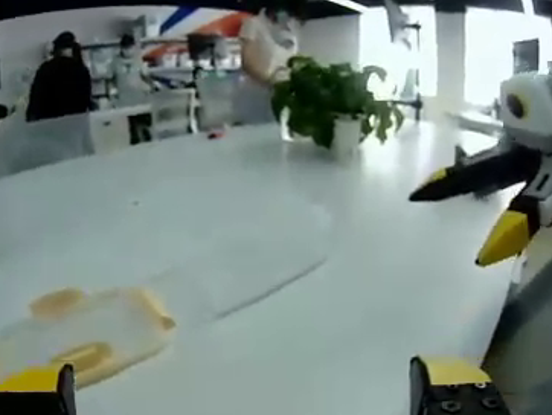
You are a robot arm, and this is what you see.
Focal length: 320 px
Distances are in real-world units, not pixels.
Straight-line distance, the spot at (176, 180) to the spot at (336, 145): 16.9 inches.
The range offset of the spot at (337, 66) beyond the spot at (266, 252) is 16.8 inches.
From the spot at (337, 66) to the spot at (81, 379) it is 35.8 inches.
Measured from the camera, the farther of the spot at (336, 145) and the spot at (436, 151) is the spot at (436, 151).
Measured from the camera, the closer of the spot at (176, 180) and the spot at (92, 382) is the spot at (92, 382).
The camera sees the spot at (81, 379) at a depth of 7.9 inches.
